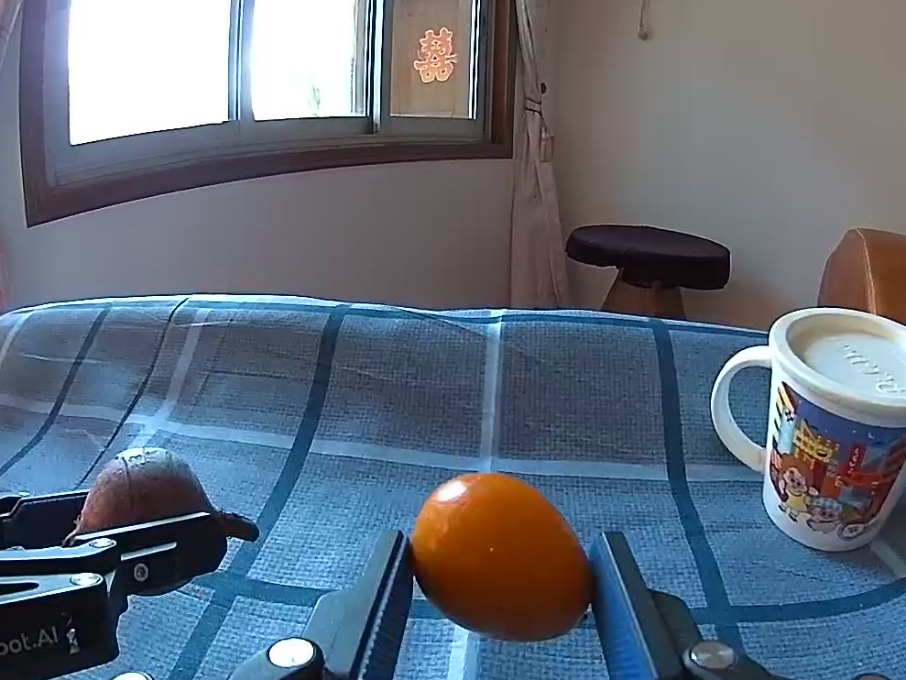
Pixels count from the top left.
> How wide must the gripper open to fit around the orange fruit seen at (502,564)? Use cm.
4.1 cm
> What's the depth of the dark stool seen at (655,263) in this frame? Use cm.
183.4 cm
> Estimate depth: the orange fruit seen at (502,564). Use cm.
10.7 cm
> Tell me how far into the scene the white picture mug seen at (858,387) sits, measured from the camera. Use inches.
8.3 in
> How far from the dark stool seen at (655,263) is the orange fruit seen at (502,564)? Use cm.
187.8 cm
